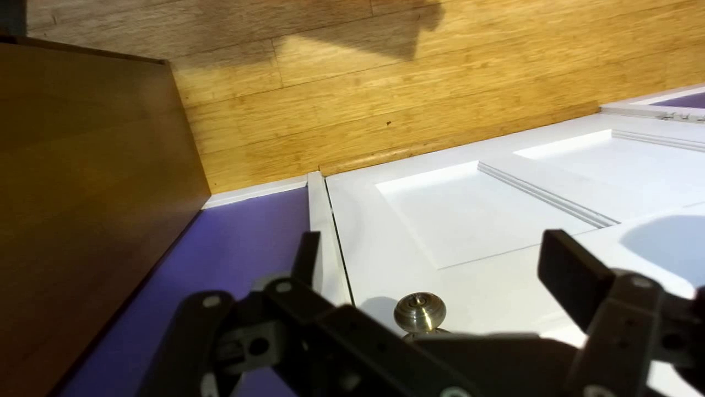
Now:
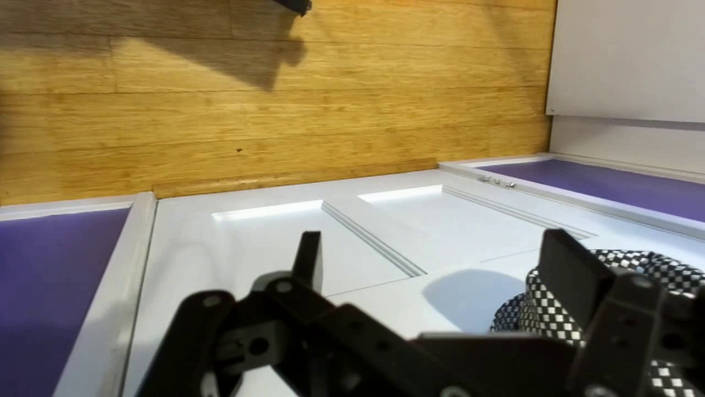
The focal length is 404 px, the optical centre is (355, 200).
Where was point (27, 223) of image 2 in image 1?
[234, 206]
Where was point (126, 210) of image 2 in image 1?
[304, 189]
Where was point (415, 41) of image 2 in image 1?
out of view
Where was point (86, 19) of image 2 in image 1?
[253, 27]
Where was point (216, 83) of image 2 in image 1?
[362, 62]
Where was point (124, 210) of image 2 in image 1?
[302, 189]
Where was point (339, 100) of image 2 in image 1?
[482, 56]
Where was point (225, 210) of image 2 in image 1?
[385, 181]
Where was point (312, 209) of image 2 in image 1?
[469, 171]
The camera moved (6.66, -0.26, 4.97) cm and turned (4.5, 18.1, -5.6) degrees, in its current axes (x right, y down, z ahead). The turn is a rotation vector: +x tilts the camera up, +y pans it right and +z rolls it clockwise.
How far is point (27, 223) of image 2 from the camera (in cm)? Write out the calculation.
Match in image 1: (234, 206)
Lens distortion: small
Without the rotation = (234, 206) rotated by (-4.5, -18.1, 5.6) degrees = (72, 221)
Disparity in x = 72 - 27 = 45 px
Pixels from centre = 72 - 355 = -283 px
Depth = (focal length × move right - pixels from centre × move ahead) / disparity = (404 × 6.66 - (-283) × 4.97) / 45 = (2690.64 - (-1406.51)) / 45 = 4097.15 / 45 = 91.0 cm
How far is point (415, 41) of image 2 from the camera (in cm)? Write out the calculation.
Match in image 1: out of view, so can't triangulate
Depth by eye ≈ 133.4 cm
